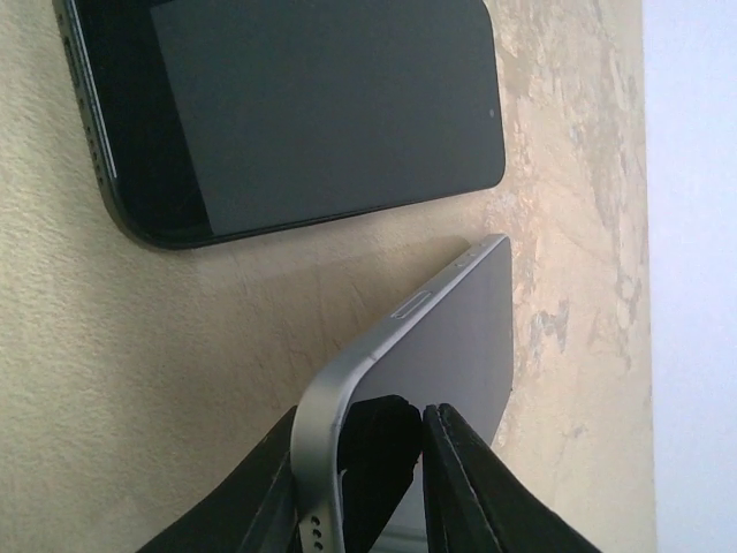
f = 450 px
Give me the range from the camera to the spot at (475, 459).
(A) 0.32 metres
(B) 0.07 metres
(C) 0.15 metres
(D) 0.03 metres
(B)
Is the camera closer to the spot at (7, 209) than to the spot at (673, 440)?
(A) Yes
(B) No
(A)
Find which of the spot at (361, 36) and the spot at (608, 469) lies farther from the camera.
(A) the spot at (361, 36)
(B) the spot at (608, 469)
(B)
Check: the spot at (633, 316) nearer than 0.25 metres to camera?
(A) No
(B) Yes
(A)
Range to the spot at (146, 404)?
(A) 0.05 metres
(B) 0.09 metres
(B)
